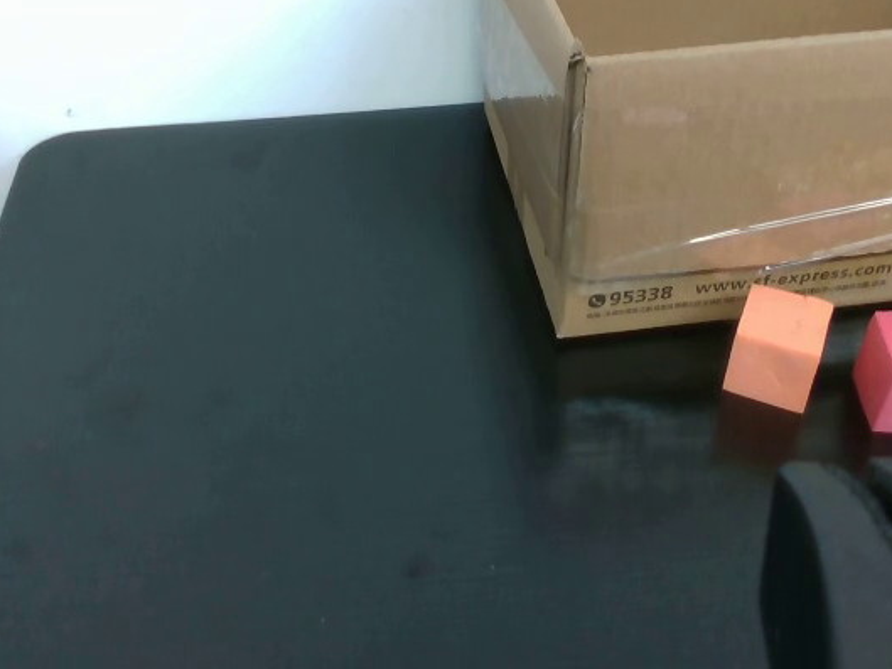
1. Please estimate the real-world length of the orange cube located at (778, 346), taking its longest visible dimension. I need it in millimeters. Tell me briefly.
The estimate for the length of the orange cube located at (778, 346) is 50 millimeters.
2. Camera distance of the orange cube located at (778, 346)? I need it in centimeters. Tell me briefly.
The camera is separated from the orange cube located at (778, 346) by 42.6 centimeters.
